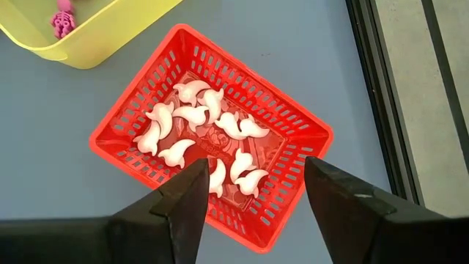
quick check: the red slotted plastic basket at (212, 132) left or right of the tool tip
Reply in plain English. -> Relative to my fingers, the red slotted plastic basket at (212, 132) is on my left.
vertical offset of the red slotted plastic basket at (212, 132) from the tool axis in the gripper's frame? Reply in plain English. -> For the arm to point straight at the red slotted plastic basket at (212, 132), its up/down shift in the gripper's frame is 2.5 centimeters down.
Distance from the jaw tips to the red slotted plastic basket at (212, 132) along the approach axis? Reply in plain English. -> The axial distance from the jaws to the red slotted plastic basket at (212, 132) is 11.8 centimeters.
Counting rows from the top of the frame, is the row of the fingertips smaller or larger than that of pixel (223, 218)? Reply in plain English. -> The row number is smaller for the fingertips.
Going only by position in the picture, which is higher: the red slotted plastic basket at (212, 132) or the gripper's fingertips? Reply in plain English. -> The red slotted plastic basket at (212, 132) is higher in the picture.
